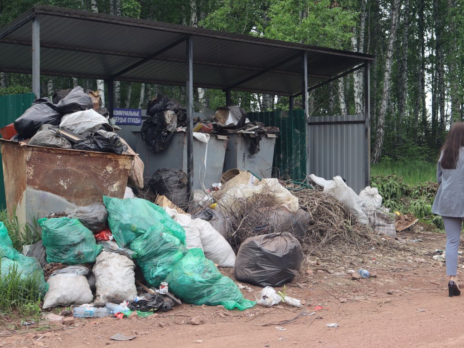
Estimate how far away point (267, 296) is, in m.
6.16
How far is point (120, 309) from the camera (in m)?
5.68
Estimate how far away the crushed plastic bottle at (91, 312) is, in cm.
554.7
